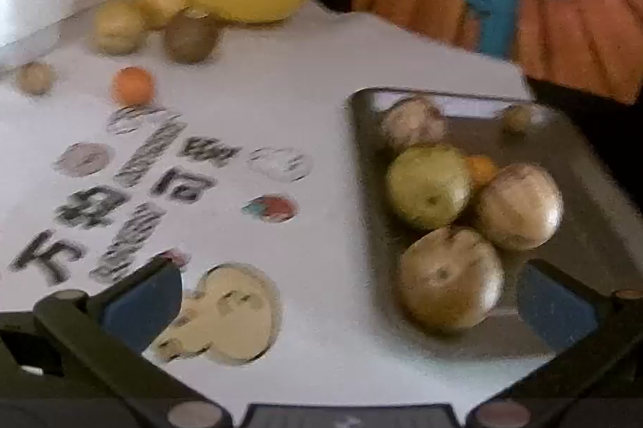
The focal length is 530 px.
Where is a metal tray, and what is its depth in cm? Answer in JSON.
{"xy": [593, 211], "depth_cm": 36.0}
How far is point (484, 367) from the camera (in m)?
0.23
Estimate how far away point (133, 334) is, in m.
0.10
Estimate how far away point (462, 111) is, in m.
0.48
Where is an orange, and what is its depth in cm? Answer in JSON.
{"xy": [481, 170], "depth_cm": 33.4}
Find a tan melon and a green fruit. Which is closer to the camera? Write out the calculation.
Tan melon: at (451, 278), depth ≈ 23.3 cm
Green fruit: at (428, 187), depth ≈ 29.3 cm
Comparison: 23.3 < 29.3
Closer to the camera: tan melon
